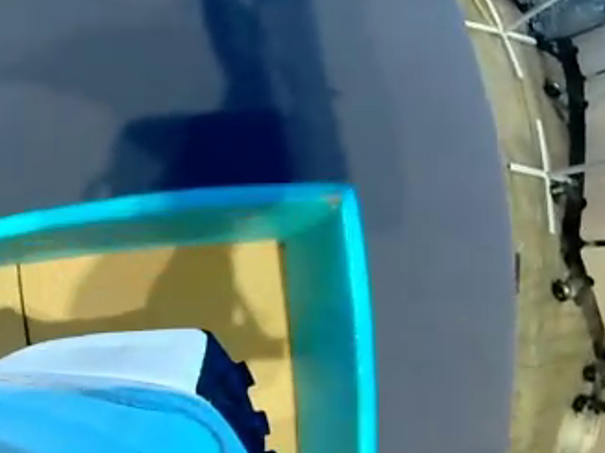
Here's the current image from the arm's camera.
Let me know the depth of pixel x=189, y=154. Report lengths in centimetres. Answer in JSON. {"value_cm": 29.7}
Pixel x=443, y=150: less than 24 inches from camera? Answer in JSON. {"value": true}
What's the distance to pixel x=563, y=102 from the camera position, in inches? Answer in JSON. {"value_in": 57.7}
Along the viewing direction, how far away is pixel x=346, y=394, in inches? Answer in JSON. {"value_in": 7.0}
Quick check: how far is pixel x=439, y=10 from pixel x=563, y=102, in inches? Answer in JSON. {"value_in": 61.3}
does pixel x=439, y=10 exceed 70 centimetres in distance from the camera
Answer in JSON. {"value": false}
